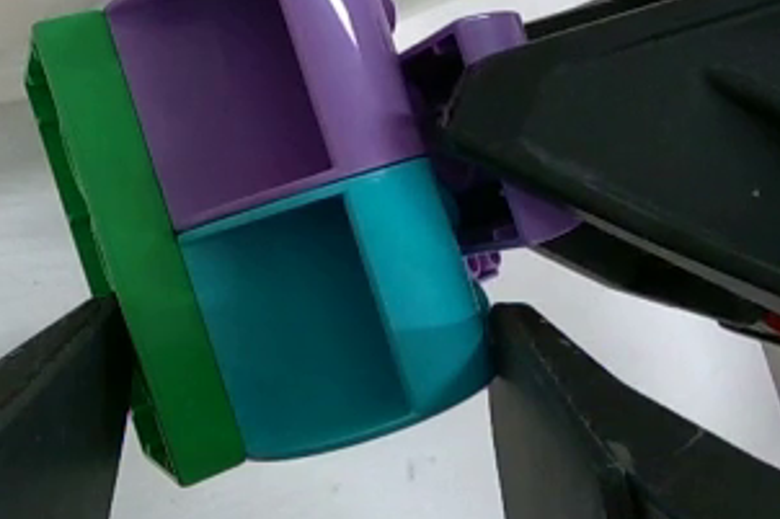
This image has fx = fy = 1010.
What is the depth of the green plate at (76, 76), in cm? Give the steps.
Physical size ≈ 6.2 cm
Opposite edges: (55, 22), (203, 479)
Apparent size = √((203 - 55)² + (479 - 22)²) = 480 px
Distance = focal length · physical size / apparent size = 1010 · 6.2 / 480 = 13.0 cm
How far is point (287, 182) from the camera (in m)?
0.126
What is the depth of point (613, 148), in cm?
13.2
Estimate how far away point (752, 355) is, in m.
0.703
